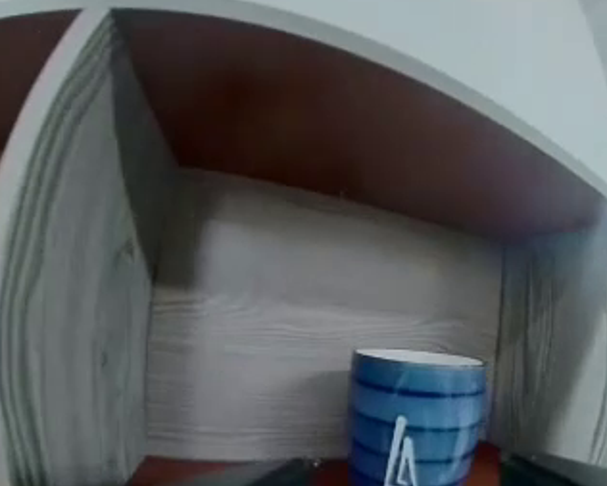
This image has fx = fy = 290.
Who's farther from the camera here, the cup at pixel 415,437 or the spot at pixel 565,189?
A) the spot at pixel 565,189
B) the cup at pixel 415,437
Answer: A
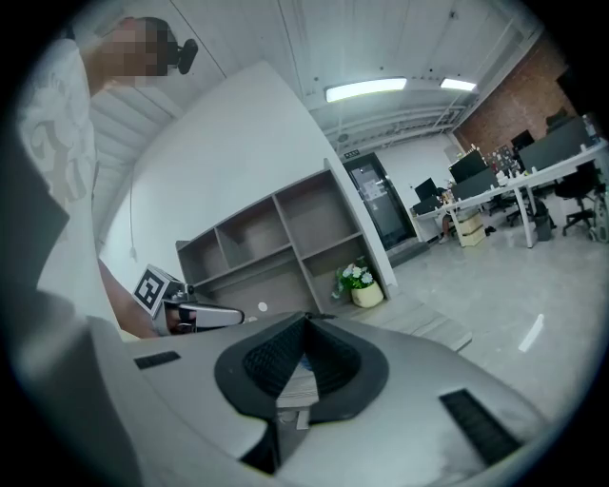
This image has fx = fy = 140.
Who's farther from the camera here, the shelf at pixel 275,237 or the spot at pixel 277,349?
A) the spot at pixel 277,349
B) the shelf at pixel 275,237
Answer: B
